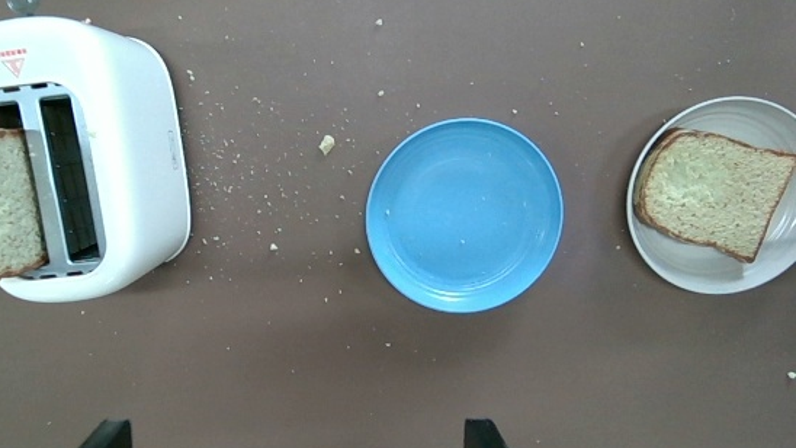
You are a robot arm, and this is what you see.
For horizontal centring in the image, the toaster has to move to the right.
To line the blue plate at (x=465, y=205) up with the gripper, the robot's other arm would have to move it in this image to the left.
Along the image's vertical axis, the toaster is displaced from the blue plate at (x=465, y=205) in this direction: up.
